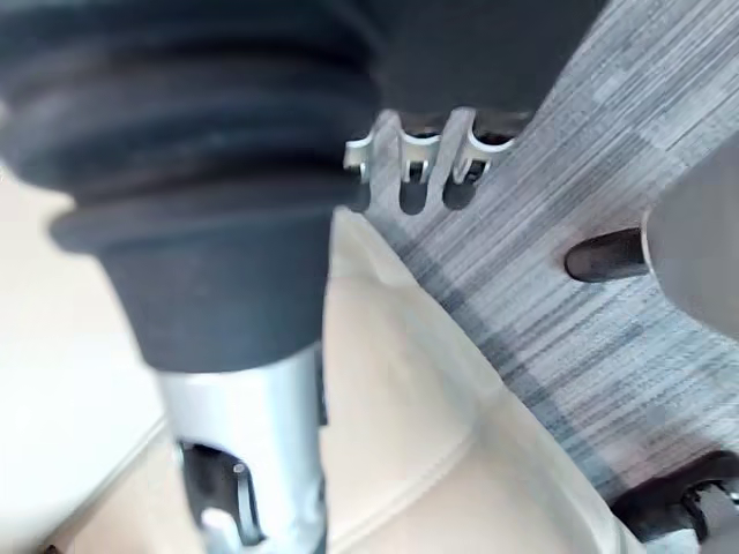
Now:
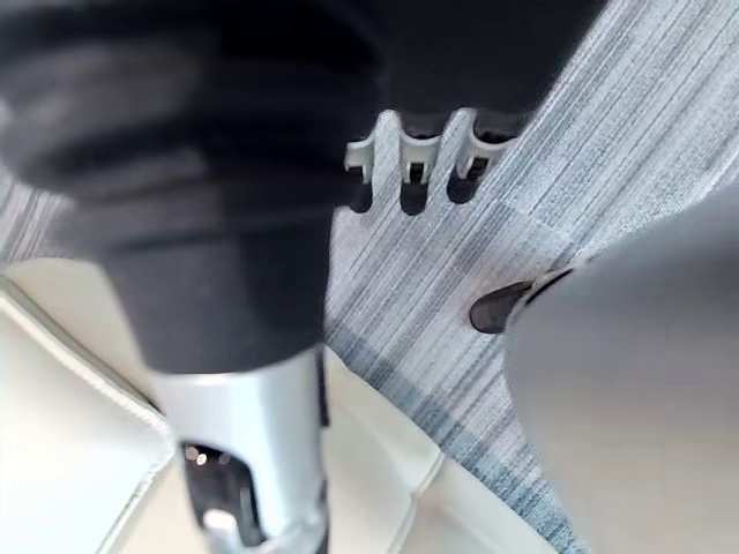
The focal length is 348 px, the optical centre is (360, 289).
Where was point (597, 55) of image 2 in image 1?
out of view
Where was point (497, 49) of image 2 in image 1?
on the gripper
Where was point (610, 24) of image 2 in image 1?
out of view
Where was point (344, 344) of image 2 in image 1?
[418, 267]
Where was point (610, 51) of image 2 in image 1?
out of view
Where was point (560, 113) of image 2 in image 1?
[730, 38]
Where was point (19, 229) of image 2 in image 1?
hidden
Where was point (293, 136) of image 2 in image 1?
on the gripper
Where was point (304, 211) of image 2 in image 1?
on the gripper
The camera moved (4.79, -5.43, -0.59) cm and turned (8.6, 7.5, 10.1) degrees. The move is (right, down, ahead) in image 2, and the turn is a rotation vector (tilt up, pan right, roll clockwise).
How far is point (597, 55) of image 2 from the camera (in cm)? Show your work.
Match in image 1: out of view, so can't triangulate
Estimated depth ≈ 51.0 cm
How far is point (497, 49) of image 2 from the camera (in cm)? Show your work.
Match in image 1: it moves with the camera, so can't triangulate
Estimated depth ≈ 7.0 cm
